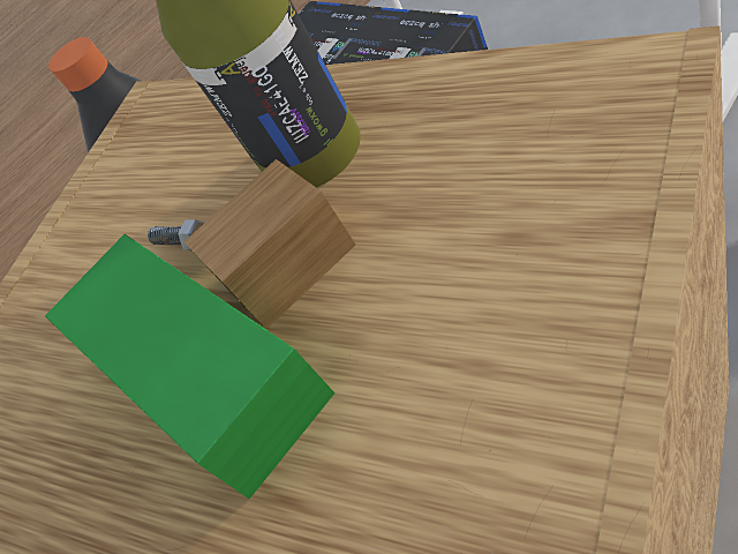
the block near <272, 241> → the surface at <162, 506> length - 3.8 in.
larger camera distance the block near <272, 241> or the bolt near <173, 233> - The bolt.
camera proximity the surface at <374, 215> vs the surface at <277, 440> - The surface at <277, 440>.
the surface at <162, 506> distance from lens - 9.5 in.
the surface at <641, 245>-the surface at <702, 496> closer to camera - The surface at <641, 245>.
